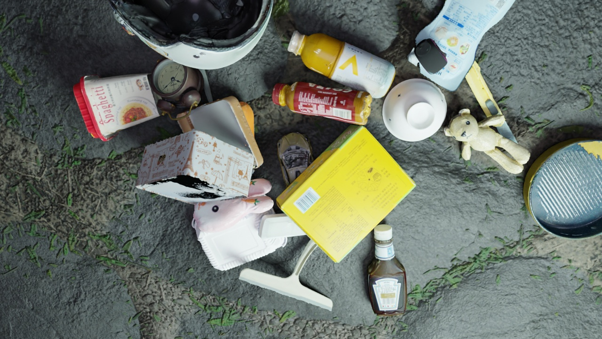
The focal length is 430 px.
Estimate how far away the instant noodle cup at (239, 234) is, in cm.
88.0
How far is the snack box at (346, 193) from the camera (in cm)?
80.0
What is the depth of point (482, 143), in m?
0.753
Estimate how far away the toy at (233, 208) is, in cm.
83.0
